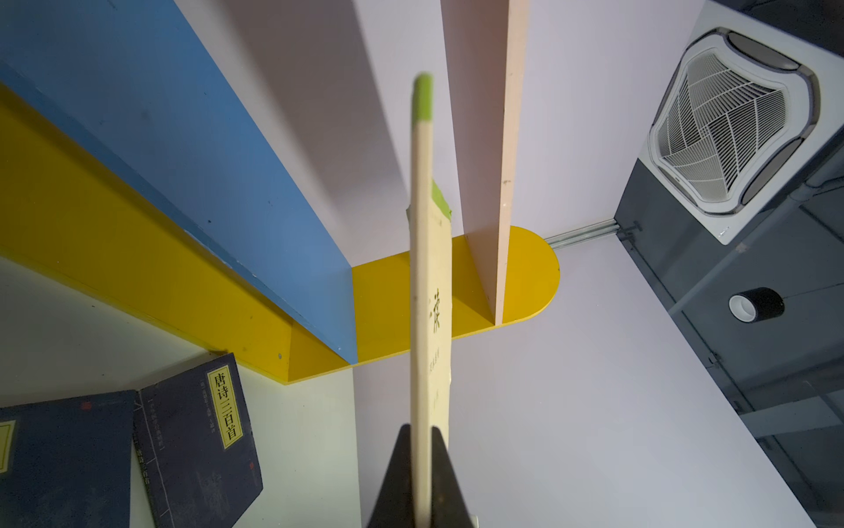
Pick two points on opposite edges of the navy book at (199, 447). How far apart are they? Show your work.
Actual size ≈ 13.8 cm
Endpoints: (140, 461), (252, 435)
Size in pixels = √((252 - 140)² + (461 - 435)²) = 115 px
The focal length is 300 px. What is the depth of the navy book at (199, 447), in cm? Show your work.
Depth = focal length · actual size / size in pixels = 300 · 13.8 / 115 = 36.0 cm
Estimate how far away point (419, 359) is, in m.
0.071
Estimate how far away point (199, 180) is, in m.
0.253
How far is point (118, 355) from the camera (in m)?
0.292
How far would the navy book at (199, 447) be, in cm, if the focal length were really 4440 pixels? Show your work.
Depth = focal length · actual size / size in pixels = 4440 · 13.8 / 115 = 532.8 cm
